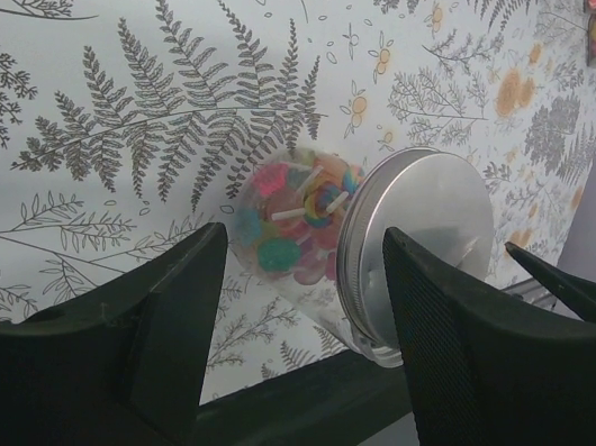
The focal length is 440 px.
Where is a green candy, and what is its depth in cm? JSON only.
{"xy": [280, 254], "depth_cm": 23.0}
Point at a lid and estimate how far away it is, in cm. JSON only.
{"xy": [427, 192], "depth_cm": 17.4}
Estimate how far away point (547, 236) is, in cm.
64.3
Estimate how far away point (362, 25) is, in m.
0.266
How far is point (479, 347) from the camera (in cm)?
6.5
